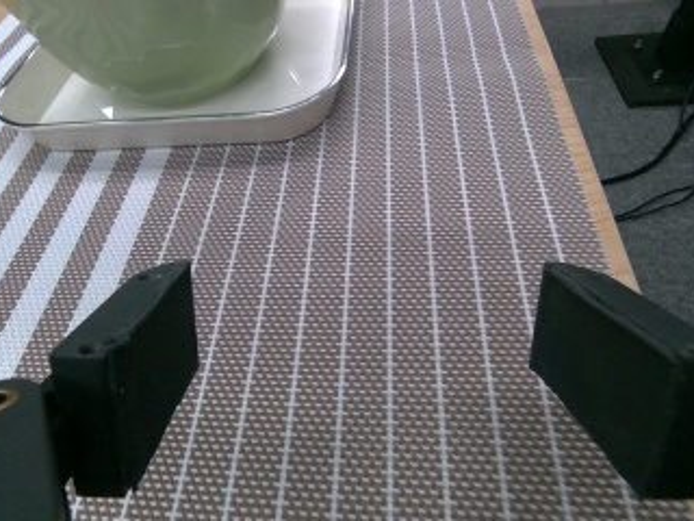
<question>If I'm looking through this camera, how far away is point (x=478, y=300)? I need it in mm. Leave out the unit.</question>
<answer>139</answer>
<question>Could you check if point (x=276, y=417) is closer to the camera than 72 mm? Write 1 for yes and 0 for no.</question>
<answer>0</answer>
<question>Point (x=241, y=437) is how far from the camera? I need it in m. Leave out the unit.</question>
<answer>0.121</answer>
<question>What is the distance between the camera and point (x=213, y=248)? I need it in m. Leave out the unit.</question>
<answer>0.159</answer>
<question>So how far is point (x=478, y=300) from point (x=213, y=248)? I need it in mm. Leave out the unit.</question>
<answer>87</answer>
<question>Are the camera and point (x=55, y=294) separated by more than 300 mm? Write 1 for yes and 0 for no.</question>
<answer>0</answer>
